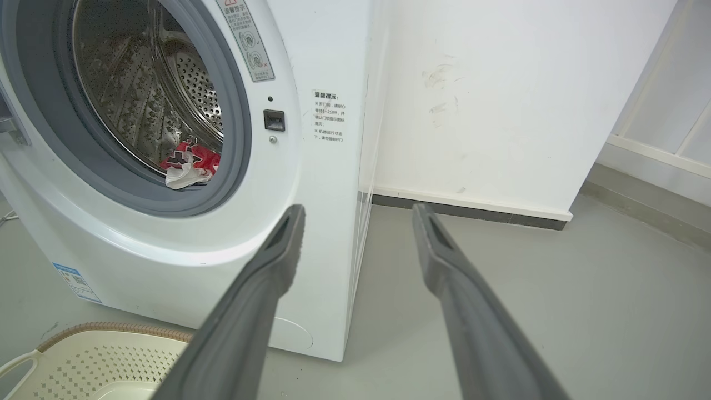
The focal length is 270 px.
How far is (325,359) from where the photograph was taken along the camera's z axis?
1.819 ft

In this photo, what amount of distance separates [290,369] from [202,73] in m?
0.733

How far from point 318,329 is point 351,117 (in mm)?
379

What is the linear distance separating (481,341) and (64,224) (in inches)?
25.44

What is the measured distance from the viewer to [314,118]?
0.273m

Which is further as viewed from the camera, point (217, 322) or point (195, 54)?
point (195, 54)

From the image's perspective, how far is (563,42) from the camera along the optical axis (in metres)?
0.692

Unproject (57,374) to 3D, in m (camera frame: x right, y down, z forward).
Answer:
(-0.475, 0.287, 0.403)

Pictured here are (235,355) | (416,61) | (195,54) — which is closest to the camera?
(235,355)

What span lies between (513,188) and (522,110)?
0.853 feet

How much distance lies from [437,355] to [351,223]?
426mm

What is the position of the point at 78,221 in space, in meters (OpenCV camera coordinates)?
(-0.458, 0.043, 0.437)

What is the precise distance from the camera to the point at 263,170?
34.1 cm

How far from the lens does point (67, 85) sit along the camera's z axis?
39.5cm

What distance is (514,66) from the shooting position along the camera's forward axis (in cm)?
74.1

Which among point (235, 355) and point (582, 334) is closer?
point (235, 355)

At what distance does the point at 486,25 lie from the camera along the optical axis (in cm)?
70.5

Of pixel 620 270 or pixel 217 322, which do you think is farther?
pixel 620 270

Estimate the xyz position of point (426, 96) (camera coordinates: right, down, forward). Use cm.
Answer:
(21.9, -30.1, 82.4)

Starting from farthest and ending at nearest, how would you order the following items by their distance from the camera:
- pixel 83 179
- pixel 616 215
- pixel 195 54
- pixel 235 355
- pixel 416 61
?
pixel 616 215, pixel 416 61, pixel 195 54, pixel 83 179, pixel 235 355

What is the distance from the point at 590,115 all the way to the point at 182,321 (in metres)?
1.168

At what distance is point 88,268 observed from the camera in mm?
506

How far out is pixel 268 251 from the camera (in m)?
0.086
